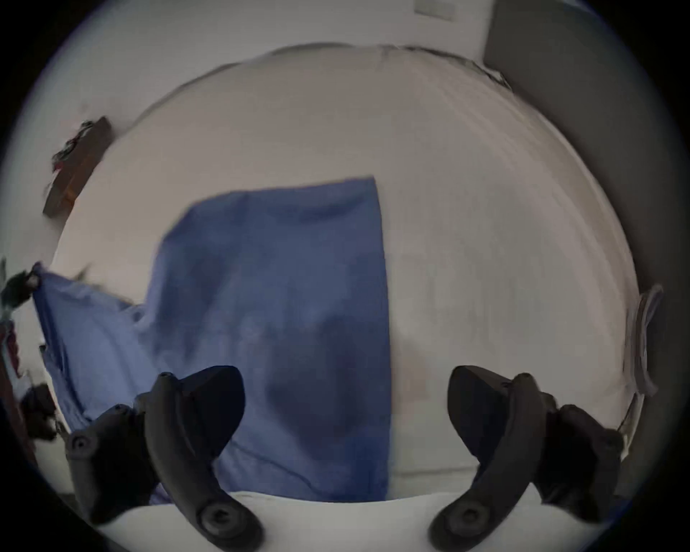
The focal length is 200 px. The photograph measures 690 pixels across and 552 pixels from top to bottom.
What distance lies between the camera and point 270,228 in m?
0.140

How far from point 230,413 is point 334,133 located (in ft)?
0.794

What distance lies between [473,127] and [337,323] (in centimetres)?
30.3

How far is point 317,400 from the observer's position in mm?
99

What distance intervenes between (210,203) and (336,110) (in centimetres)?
18.5

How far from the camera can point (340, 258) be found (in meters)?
0.129

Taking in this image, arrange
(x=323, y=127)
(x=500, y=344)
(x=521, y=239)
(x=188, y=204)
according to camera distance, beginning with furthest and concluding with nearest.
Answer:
1. (x=323, y=127)
2. (x=188, y=204)
3. (x=521, y=239)
4. (x=500, y=344)

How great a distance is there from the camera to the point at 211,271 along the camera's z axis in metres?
0.129

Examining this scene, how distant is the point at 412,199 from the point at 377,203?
2.9cm

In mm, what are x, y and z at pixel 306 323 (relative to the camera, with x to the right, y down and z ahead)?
(-22, 27, 115)

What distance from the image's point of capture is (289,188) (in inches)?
6.01

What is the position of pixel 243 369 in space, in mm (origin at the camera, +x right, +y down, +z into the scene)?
(-61, 56, 105)

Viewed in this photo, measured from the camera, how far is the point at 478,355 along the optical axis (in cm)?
10.4

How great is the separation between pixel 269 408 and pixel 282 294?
0.070m

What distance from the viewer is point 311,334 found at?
113 mm

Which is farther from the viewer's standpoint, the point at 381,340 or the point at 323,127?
the point at 323,127

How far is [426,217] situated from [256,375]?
15.5 centimetres

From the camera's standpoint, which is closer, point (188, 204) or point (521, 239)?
point (521, 239)

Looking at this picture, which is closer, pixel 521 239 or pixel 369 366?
pixel 369 366

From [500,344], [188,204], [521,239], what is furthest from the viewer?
[188,204]

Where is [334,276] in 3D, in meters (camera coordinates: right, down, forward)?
(-0.006, 0.000, 0.125)

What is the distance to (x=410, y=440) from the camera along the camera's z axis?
0.291 feet

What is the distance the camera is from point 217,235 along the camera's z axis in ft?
0.460
